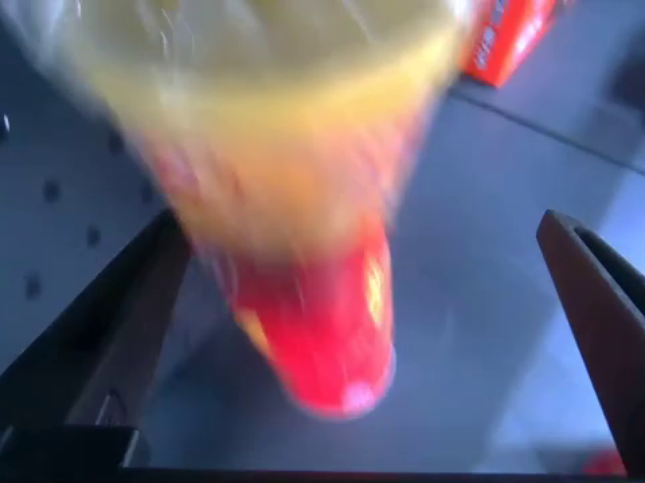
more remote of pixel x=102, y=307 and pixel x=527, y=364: pixel x=527, y=364
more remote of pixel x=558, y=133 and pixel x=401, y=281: pixel x=558, y=133
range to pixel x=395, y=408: 23.1 cm
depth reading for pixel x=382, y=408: 23.2 cm
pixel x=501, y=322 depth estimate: 25.7 cm
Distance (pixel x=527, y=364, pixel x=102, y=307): 22.7 cm
